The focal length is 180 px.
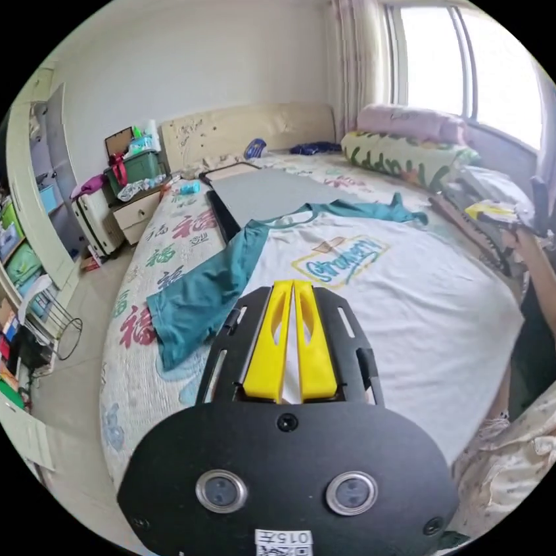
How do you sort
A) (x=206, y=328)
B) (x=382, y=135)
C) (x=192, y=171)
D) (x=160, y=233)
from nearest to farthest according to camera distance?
(x=206, y=328) → (x=160, y=233) → (x=382, y=135) → (x=192, y=171)

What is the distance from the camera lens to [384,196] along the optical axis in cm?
122.9

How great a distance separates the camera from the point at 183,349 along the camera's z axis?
0.506 metres

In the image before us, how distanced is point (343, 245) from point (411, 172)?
1.794 m

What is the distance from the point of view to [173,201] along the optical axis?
1837 millimetres

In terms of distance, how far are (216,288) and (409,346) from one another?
63.5 cm

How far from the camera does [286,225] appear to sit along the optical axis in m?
0.894

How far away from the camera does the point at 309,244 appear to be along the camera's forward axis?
75.2cm

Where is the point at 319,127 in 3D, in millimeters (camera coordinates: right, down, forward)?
(907, -3601, 3494)

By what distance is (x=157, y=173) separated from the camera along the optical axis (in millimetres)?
2815

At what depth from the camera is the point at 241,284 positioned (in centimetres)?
63.6

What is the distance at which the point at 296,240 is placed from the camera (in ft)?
2.597

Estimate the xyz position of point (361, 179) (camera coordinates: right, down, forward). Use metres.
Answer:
(0.832, -1.005, 1.618)

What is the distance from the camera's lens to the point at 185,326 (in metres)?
0.551

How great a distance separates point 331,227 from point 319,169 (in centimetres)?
165.2

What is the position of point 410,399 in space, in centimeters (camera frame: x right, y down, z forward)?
(29.9, 28.3, 30.5)

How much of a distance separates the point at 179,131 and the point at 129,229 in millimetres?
2142

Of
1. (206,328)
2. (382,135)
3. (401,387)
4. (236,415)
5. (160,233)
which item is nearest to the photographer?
(236,415)

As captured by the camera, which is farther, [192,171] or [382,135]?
[192,171]

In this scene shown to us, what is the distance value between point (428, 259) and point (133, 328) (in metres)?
1.197

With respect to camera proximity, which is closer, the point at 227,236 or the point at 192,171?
the point at 227,236

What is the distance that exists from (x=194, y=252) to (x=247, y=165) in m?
2.448

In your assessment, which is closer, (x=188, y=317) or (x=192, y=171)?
(x=188, y=317)
